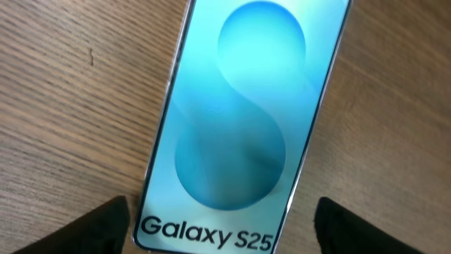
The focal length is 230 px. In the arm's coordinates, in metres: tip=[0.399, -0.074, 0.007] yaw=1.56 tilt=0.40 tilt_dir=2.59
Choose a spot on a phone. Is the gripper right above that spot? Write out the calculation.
Phone: pixel (257, 46)
Going straight down, the gripper lands at: (218, 197)
Error right in the picture ≈ 0.017 m
Error up in the picture ≈ 0.068 m
Picture right, in the arm's axes = (cos(yaw), sin(yaw)) = (cos(1.56), sin(1.56)) = (0.011, 1.000)
Picture up, in the arm's axes = (-sin(yaw), cos(yaw)) = (-1.000, 0.011)
Move = error right × picture right + error up × picture up = 0.017 × (0.011, 1.000) + 0.068 × (-1.000, 0.011) = (-0.068, 0.018) m
New position = tip + move = (0.399, -0.074) + (-0.068, 0.018) = (0.331, -0.056) m
Length of the move = √((-0.068)² + 0.018²) = 0.070 m
Lined up (within 0.02 m)? 0.070 ≥ 0.02, so no
